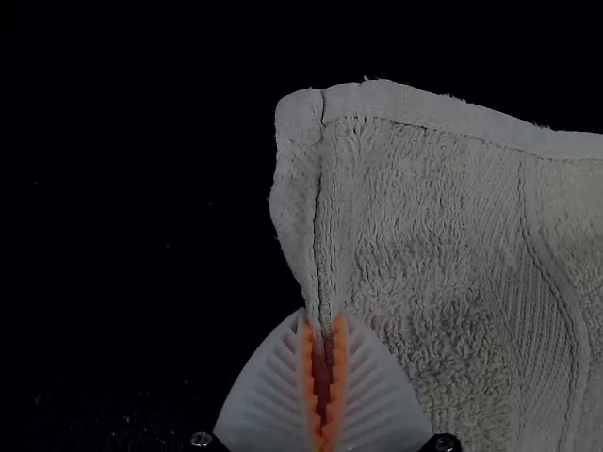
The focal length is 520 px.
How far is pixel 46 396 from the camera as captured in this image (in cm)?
14.7

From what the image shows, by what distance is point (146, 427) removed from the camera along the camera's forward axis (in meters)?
0.147
